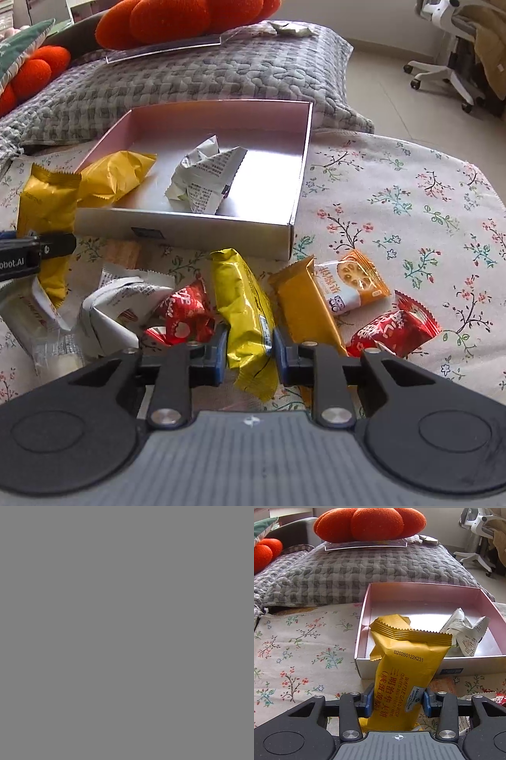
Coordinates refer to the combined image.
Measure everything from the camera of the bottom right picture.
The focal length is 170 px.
From the camera, how far is the box @ (476,665)? Reply in plain English.
Answer:
Judging by eye, the box @ (476,665) is 0.192 m from the camera.
Compute the depth of the waffle pack @ (410,671) in camera coordinates. Reply in plain English.
Answer:
Looking through the camera, the waffle pack @ (410,671) is about 0.116 m away.
Camera distance of point (412,720)? Reply in plain English.
Answer:
Point (412,720) lies at roughly 0.120 m from the camera.
Figure out whether point (338,608) or point (497,742) is nearer the camera. Reply in plain English.
Answer:
For point (497,742) versus point (338,608), closer to the camera is point (497,742).
Distance, point (497,656) to the box @ (476,665)? Reply in plain English.
Answer:
The box @ (476,665) lies at a distance from point (497,656) of about 0.034 m.
What distance separates point (270,618) from the camera? Reply in plain English.
Answer:
Point (270,618) sits 0.311 m from the camera.
the depth at point (497,656)? Reply in plain English.
Answer:
Relative to the camera, point (497,656) sits at a depth of 0.180 m.
Estimate the distance that separates point (338,608) and the waffle pack @ (410,671). Reply in plain English.
Answer:
A straight line from point (338,608) to the waffle pack @ (410,671) would be 0.263 m long.
